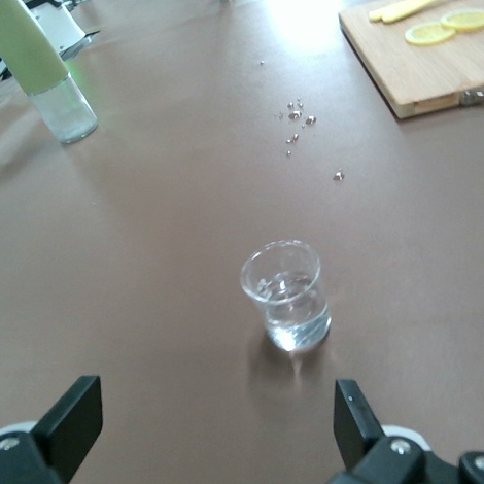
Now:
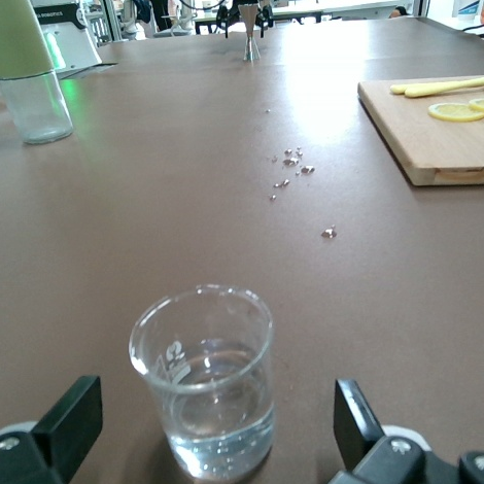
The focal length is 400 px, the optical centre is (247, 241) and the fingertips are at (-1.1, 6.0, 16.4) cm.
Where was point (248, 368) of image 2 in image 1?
[309, 287]
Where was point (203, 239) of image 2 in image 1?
[245, 201]
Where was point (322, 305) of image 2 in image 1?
[344, 233]
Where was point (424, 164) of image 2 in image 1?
[405, 99]
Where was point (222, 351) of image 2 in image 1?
[288, 279]
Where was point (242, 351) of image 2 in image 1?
[300, 276]
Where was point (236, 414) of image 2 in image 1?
[304, 313]
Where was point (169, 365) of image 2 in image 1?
[261, 291]
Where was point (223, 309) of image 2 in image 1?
[285, 254]
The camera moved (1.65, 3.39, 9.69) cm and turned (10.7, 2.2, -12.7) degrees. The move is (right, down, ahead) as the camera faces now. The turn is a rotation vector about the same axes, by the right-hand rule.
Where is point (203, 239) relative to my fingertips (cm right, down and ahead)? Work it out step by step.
Same point in image 1: (245, 201)
Lens distortion: small
Without the rotation = (245, 201) rotated by (-10.7, -2.2, 12.7) degrees = (230, 274)
Disparity in y = 274 - 239 = 35 px
Pixels from centre = 274 - 241 = 33 px
Depth = (focal length · move down - pixels from centre · move ahead) / disparity = (400 · 3.39 - 33 · 9.69) / 35 = (1356 - 319.77) / 35 = 1036.23 / 35 = 29.6 cm
Right of the camera = (x - centre x) · depth / focal length = (203 - 247) · 29.6 / 400 = -3.3 cm
Down from the camera = (y - centre y) · depth / focal length = (239 - 241) · 29.6 / 400 = -0.1 cm
From the fingertips = (right, down, depth) - fingertips = (-3.3, -0.1, 29.6) - (-1.1, 6.0, 16.4) = (-2.2, -6.1, 13.2) cm
Between the fingers? no
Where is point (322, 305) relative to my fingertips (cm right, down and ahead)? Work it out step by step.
Same point in image 1: (344, 233)
Lens distortion: small
Without the rotation = (344, 233) rotated by (-10.7, -2.2, 12.7) degrees = (321, 328)
Disparity in y = 328 - 305 = 23 px
Pixels from centre = 328 - 241 = 87 px
Depth = (focal length · move down - pixels from centre · move ahead) / disparity = (400 · 3.39 - 87 · 9.69) / 23 = (1356 - 843.03) / 23 = 512.97 / 23 = 22.3 cm
Right of the camera = (x - centre x) · depth / focal length = (322 - 247) · 22.3 / 400 = 4.2 cm
Down from the camera = (y - centre y) · depth / focal length = (305 - 241) · 22.3 / 400 = 3.6 cm
From the fingertips = (right, down, depth) - fingertips = (4.2, 3.6, 22.3) - (-1.1, 6.0, 16.4) = (5.3, -2.4, 5.9) cm
Between the fingers? no
